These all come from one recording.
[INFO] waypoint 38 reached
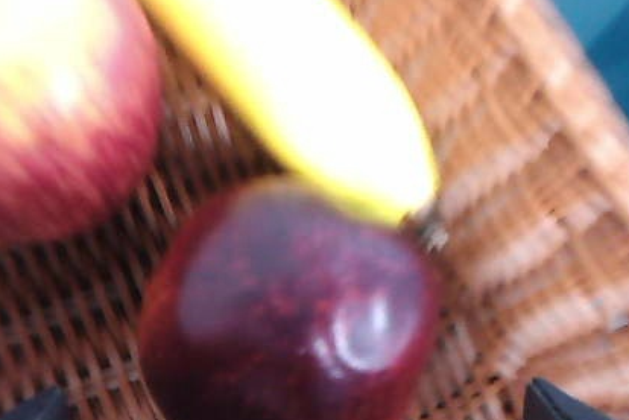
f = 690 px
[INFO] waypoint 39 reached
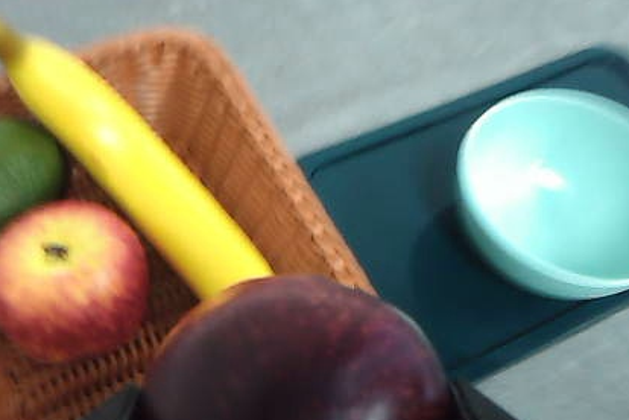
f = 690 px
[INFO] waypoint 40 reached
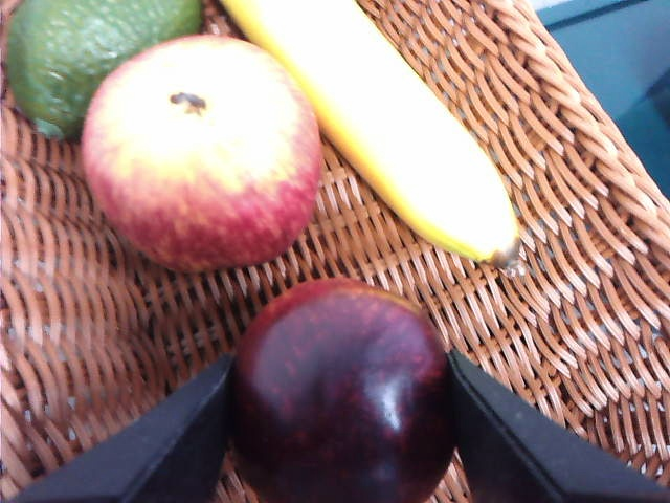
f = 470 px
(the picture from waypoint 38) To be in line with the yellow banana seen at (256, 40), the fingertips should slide 11 millimetres left.
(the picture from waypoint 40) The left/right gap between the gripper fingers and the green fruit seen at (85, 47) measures 84 millimetres left.
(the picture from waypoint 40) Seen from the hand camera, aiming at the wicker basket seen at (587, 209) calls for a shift up.
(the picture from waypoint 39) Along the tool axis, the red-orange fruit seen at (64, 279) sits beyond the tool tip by 159 millimetres.
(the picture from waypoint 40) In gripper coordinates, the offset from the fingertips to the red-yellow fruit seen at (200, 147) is 38 millimetres left, 53 millimetres up and 21 millimetres forward.
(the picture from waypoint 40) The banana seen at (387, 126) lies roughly 81 millimetres from the fingertips.
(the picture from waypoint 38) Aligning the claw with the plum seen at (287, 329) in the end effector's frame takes 3 millimetres left and 12 millimetres up.
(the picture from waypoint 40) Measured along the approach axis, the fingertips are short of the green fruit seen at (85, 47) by 63 millimetres.
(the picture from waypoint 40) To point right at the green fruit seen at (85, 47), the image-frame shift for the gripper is up.
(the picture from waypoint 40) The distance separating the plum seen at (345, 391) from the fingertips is 31 millimetres.
